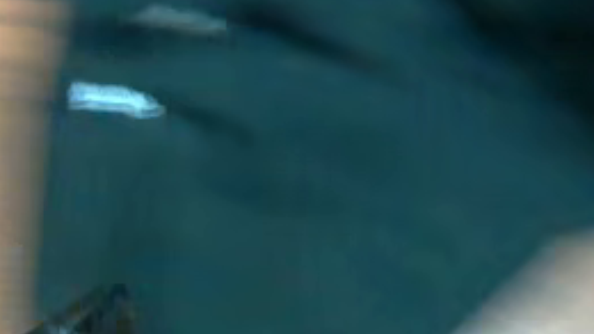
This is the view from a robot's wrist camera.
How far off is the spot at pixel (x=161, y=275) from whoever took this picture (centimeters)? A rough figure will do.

29 cm or so.

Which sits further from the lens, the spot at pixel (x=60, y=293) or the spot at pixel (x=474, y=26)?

It would be the spot at pixel (x=60, y=293).

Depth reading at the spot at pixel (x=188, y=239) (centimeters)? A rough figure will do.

About 29 cm from the camera.

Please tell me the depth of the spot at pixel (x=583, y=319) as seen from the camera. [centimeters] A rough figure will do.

That's 22 cm.

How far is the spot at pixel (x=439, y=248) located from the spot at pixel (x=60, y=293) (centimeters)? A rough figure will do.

Close to 15 cm.

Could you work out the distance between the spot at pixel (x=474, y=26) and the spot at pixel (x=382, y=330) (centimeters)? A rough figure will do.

approx 10 cm

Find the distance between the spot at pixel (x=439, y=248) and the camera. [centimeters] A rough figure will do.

About 24 cm.

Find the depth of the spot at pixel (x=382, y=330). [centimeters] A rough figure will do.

That's 25 cm.

